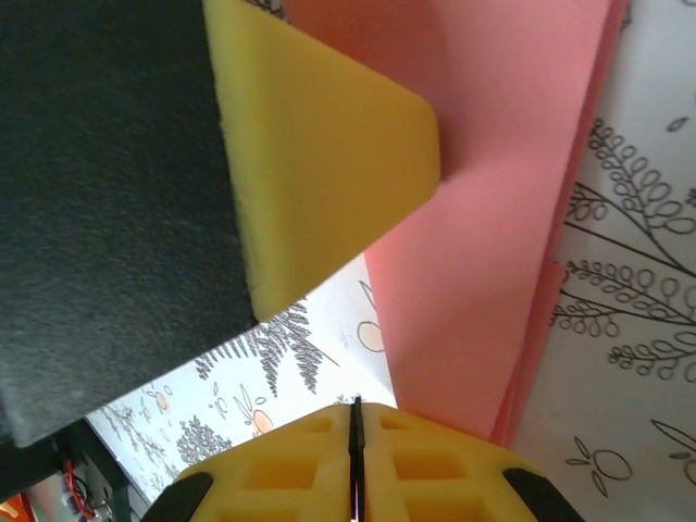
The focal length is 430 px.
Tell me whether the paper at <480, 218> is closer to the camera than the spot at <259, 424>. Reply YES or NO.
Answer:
YES.
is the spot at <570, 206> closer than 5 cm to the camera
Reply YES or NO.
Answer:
NO.
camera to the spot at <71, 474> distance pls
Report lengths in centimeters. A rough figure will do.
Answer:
31 cm.
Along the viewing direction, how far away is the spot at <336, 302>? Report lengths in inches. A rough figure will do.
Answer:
4 in.
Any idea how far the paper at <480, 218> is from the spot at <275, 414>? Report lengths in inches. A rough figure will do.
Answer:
4 in.
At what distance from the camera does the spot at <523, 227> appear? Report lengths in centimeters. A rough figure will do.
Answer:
7 cm.
